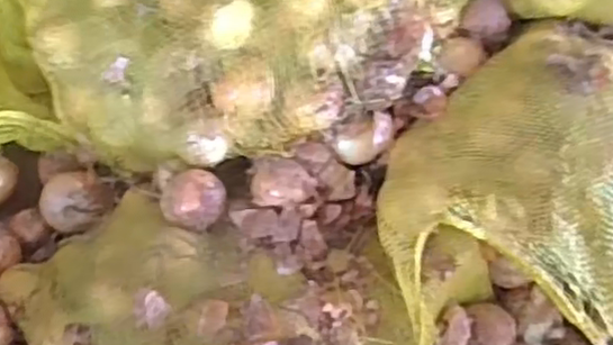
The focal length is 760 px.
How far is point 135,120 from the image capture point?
85.4 centimetres

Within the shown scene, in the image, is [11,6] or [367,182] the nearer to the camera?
[367,182]

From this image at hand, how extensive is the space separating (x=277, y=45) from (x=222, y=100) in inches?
3.26

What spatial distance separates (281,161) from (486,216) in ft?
0.711

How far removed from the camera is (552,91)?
33.27 inches

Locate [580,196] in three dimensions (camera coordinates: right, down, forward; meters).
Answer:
(0.256, 0.023, 0.786)

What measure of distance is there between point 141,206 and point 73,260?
0.102 metres

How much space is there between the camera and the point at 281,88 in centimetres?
82.7

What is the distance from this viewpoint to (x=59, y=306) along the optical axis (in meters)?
0.804

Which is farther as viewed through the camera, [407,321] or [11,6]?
[11,6]

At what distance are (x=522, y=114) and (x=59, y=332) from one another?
542mm

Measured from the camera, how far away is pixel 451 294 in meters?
0.834

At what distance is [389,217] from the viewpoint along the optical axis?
2.716 feet

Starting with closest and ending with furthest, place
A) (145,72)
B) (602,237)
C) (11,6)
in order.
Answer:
1. (602,237)
2. (145,72)
3. (11,6)

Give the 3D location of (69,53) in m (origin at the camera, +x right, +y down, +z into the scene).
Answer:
(-0.276, -0.140, 0.857)

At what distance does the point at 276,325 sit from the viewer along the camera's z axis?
0.739 m

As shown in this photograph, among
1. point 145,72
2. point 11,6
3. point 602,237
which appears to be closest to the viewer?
point 602,237

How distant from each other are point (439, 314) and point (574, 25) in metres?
0.363

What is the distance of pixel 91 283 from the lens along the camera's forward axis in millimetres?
813

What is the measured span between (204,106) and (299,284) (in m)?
0.220

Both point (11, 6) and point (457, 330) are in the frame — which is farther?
point (11, 6)

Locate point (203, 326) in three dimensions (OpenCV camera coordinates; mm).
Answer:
(-103, 153, 746)

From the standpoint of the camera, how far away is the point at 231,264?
2.594ft
